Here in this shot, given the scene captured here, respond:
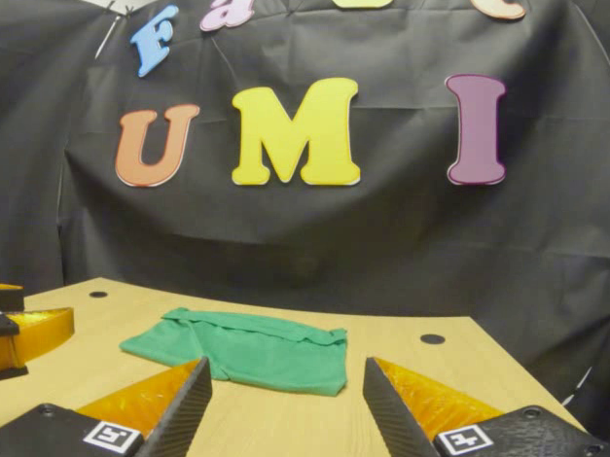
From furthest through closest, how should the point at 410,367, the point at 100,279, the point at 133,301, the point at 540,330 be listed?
the point at 100,279 → the point at 133,301 → the point at 540,330 → the point at 410,367

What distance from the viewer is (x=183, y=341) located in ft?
1.755

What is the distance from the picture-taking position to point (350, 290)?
0.766 m

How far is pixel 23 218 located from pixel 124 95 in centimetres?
62.9

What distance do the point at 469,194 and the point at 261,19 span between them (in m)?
0.866

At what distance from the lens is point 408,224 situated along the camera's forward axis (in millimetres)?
706

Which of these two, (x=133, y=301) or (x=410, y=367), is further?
(x=133, y=301)

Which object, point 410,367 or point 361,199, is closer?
point 410,367

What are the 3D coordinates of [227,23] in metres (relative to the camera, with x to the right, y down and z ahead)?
(-0.260, -0.806, 0.835)

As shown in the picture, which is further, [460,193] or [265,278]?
[265,278]

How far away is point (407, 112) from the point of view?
0.678m

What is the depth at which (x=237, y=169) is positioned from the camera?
0.808 meters

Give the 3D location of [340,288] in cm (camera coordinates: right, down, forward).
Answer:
(9.2, 17.1, 77.2)

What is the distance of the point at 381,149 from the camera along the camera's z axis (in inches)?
27.66

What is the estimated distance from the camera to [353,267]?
75.7 centimetres

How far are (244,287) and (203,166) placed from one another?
40.0 centimetres

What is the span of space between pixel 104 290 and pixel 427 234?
89.9 cm

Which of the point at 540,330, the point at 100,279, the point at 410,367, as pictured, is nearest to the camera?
the point at 410,367

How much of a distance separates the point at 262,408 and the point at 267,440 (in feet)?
0.235

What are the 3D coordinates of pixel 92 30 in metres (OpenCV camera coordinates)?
(-0.988, -1.069, 0.911)

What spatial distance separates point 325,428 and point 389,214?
53.6 centimetres

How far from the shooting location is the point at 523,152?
23.45 inches

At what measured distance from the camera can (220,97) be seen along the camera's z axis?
0.838 meters
